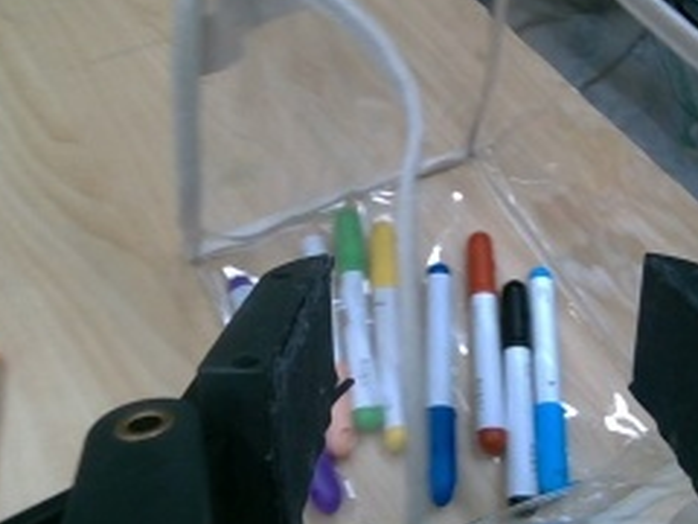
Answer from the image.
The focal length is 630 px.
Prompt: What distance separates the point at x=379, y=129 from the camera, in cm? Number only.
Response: 44.4

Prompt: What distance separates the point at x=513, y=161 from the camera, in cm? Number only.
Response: 43.6

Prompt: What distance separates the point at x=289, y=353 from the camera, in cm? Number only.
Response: 7.6

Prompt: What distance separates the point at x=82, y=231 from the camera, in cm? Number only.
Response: 38.6

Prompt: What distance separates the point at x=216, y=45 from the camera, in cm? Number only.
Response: 24.5

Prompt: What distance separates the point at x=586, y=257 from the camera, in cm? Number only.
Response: 39.4

